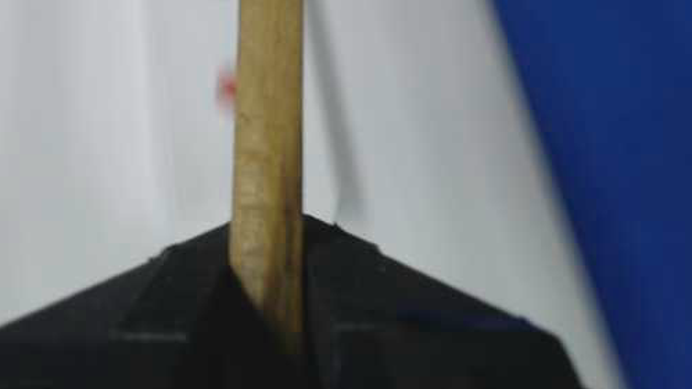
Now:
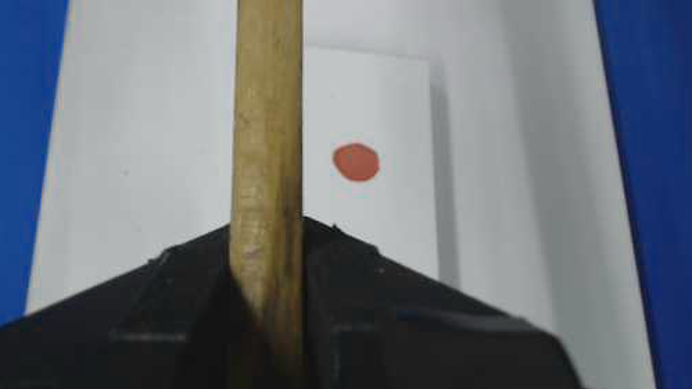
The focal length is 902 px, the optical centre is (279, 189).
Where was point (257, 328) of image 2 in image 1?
moved
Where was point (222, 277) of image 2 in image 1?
on the gripper
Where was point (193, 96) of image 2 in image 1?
out of view
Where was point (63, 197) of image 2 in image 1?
out of view
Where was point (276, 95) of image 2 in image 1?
moved
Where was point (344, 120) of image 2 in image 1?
out of view
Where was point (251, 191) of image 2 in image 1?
moved
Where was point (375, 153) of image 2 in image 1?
out of view
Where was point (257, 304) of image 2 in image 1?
moved
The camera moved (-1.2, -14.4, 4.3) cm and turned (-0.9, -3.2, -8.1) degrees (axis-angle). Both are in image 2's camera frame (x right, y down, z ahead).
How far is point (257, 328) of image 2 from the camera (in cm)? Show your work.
In image 1: it moved, so can't triangulate
Depth by eye ≈ 11.9 cm
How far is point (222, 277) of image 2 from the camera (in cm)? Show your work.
In image 1: it moves with the camera, so can't triangulate
Depth by eye ≈ 11.3 cm
